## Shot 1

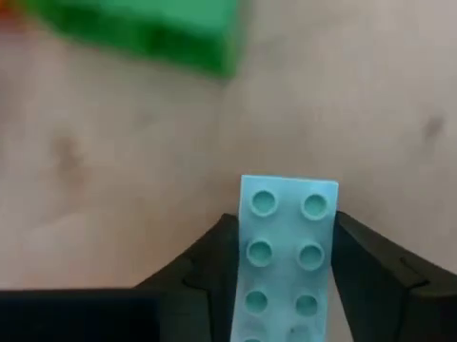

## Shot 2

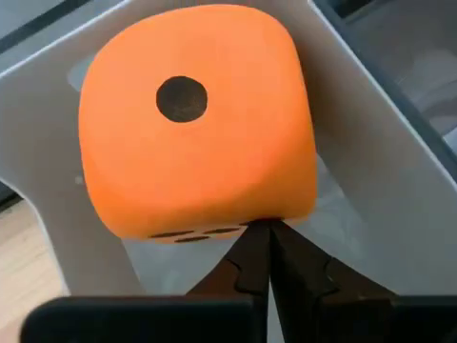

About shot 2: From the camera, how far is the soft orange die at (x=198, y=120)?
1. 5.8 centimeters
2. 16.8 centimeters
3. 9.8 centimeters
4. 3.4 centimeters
3
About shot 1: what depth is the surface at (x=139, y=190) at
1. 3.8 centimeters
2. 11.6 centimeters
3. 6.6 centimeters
2
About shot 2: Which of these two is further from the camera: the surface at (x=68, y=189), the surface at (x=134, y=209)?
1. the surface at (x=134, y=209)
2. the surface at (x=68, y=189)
2
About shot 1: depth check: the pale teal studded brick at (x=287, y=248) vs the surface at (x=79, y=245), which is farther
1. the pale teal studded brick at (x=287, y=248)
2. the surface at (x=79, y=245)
2
